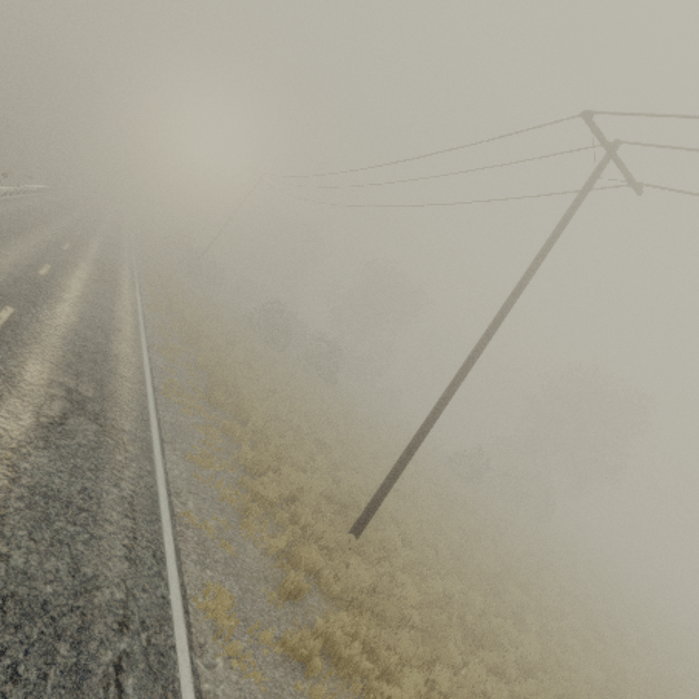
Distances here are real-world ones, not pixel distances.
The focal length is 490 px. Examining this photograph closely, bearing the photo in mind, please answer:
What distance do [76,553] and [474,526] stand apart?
1941cm

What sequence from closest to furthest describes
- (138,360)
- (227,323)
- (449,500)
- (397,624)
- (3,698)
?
(3,698) < (397,624) < (138,360) < (449,500) < (227,323)

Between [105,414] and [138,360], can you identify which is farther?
[138,360]

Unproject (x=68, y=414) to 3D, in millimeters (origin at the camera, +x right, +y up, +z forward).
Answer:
(-5167, -1194, 9875)

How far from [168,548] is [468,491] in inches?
1043

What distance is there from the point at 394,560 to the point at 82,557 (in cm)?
838

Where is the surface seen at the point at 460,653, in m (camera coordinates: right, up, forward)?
(2.42, -6.48, 10.61)

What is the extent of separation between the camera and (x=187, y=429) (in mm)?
13414

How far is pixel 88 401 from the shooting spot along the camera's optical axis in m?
10.9

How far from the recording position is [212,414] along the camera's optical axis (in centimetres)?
1578

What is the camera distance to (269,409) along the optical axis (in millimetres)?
19336

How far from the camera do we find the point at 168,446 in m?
11.7

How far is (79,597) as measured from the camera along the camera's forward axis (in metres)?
6.07

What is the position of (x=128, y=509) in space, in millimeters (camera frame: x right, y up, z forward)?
(-3397, -2503, 8248)

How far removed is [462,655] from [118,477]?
782 centimetres

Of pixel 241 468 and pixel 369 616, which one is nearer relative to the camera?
pixel 369 616

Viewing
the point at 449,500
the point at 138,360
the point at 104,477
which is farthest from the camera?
the point at 449,500

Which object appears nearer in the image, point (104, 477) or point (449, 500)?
point (104, 477)

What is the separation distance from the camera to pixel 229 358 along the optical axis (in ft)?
76.2

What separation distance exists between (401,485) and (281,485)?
947cm
